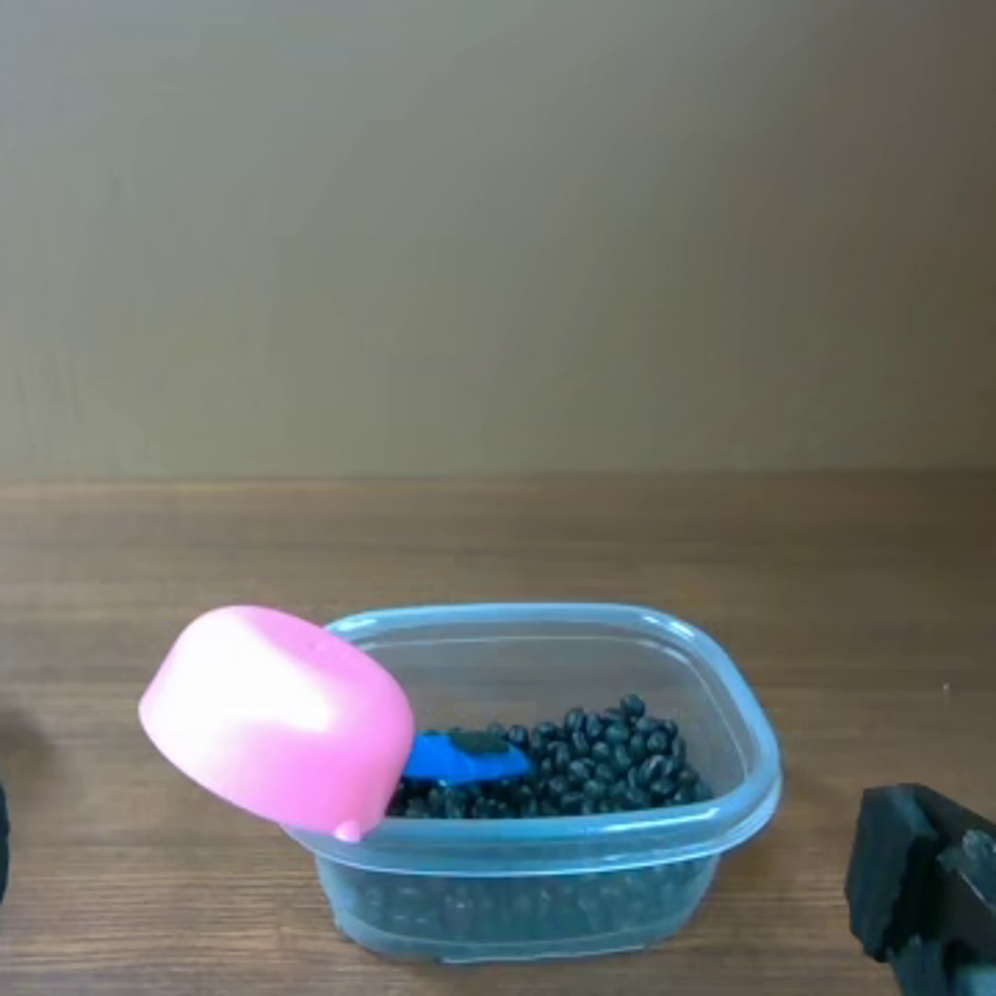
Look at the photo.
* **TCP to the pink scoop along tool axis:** 10.3 cm
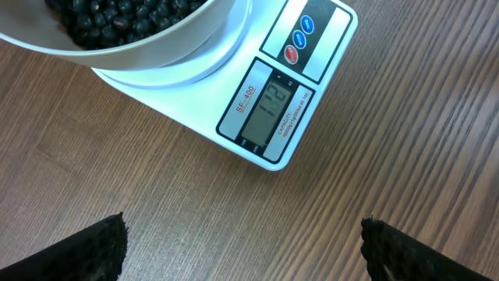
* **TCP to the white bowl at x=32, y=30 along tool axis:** 9.1 cm
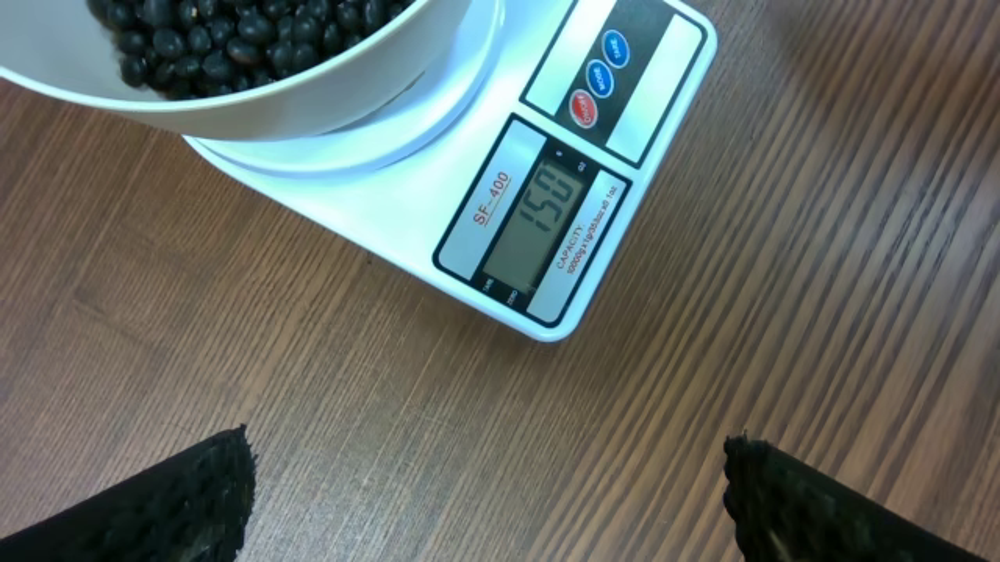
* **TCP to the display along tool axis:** 12.2 cm
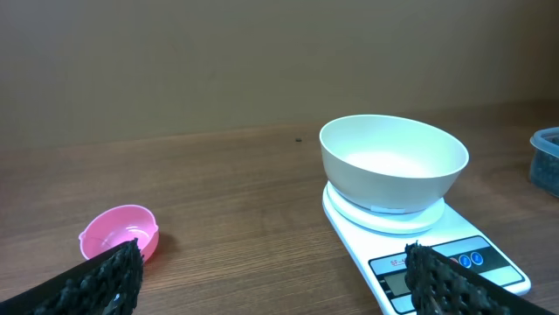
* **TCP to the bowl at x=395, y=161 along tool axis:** 29.3 cm
